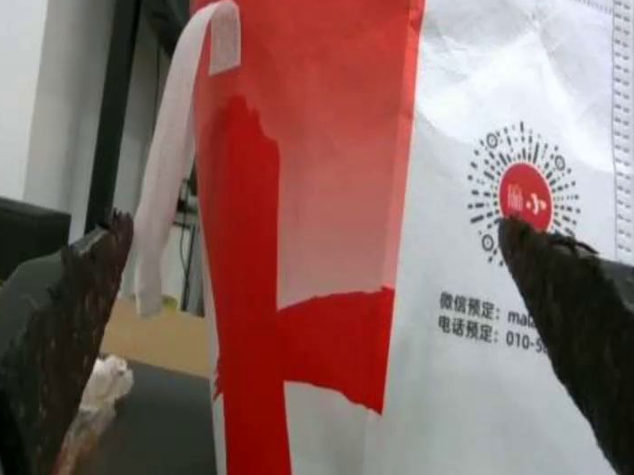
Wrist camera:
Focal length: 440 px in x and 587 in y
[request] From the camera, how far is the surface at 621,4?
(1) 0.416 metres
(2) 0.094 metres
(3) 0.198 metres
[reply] (3)
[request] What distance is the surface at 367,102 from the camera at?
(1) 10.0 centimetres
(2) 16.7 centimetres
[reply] (2)
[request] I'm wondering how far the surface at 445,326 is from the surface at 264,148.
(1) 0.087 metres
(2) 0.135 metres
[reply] (1)
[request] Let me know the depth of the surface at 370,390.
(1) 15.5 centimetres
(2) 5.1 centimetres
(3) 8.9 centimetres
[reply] (1)
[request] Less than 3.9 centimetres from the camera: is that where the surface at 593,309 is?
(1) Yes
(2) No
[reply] (2)
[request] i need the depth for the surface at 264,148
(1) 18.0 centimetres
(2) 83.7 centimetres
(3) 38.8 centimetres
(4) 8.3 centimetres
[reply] (1)
